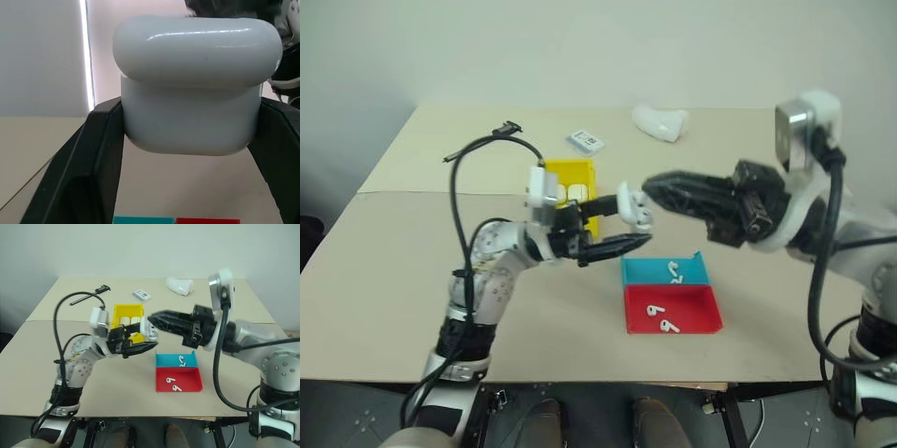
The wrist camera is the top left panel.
Input: Would a ruler show the small glossy white rounded-square case at (195, 84) as wider than 0.02 metres? (Y/N)
Output: Y.
Input: Give me the depth of the small glossy white rounded-square case at (195, 84).
Output: About 0.077 metres.
